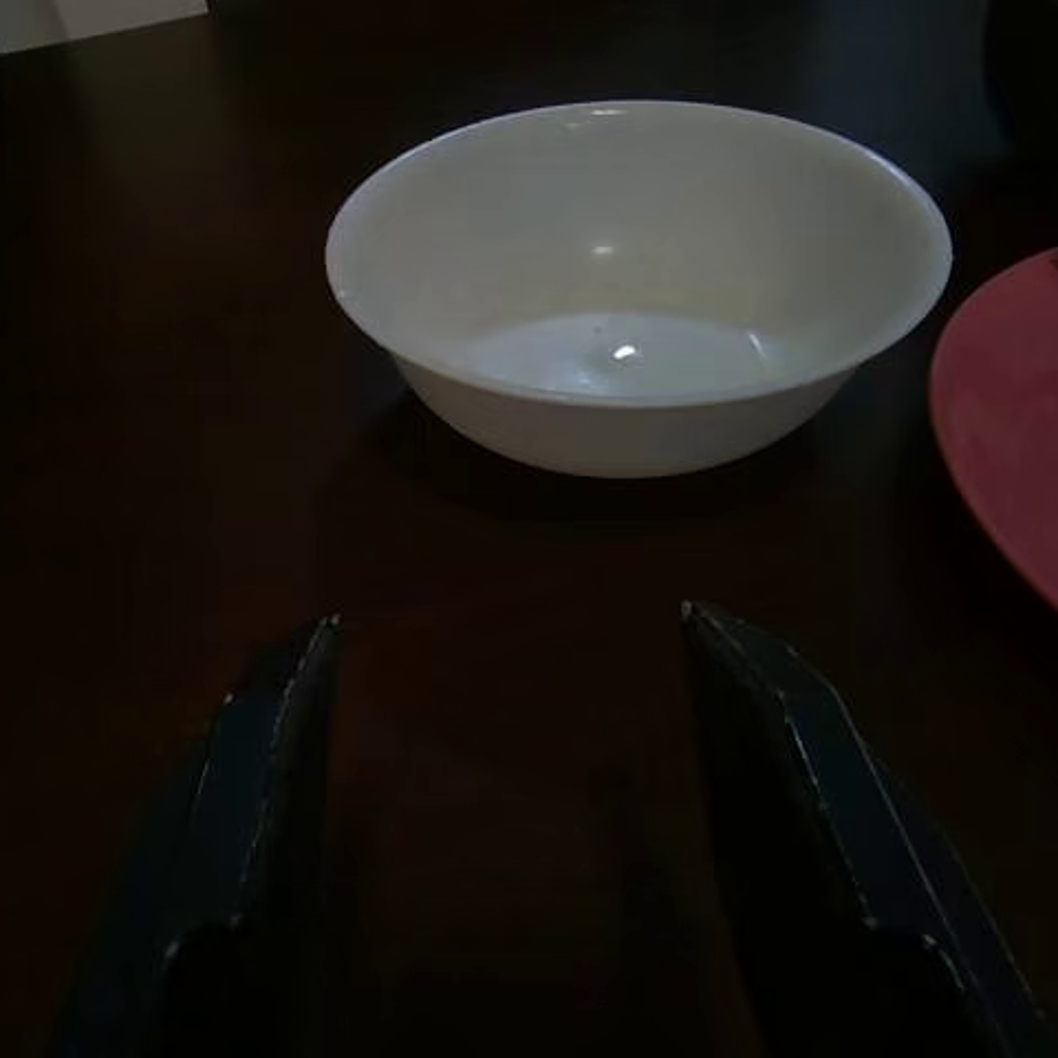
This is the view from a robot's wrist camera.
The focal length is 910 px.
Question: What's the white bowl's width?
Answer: The white bowl is approximately 139 mm in width.

